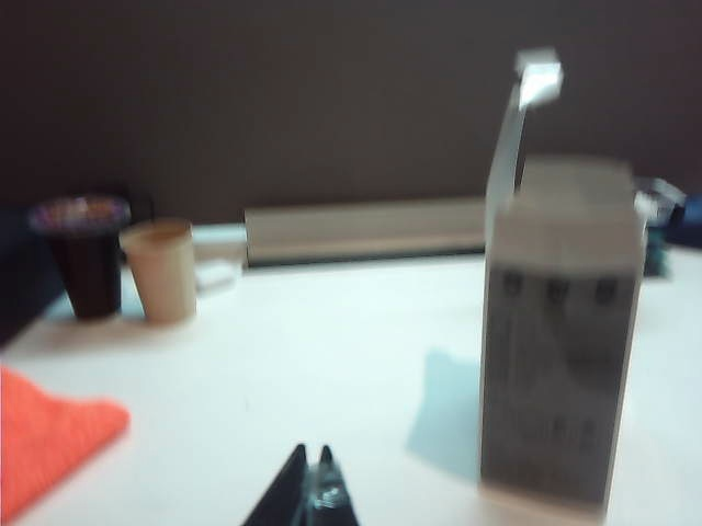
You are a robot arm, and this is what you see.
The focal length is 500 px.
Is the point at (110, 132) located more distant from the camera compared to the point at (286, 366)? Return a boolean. true
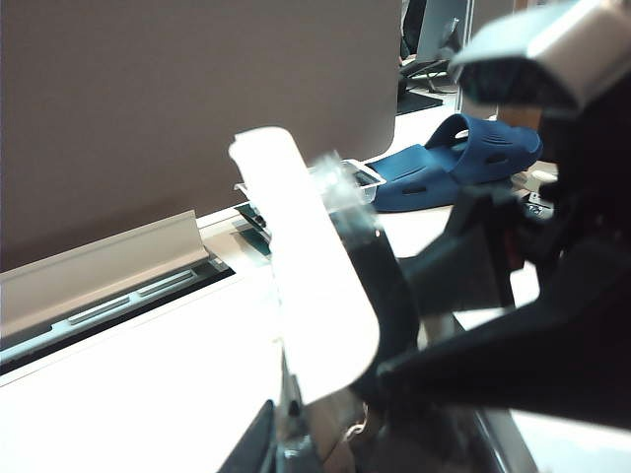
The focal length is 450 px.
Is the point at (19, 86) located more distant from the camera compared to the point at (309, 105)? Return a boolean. false
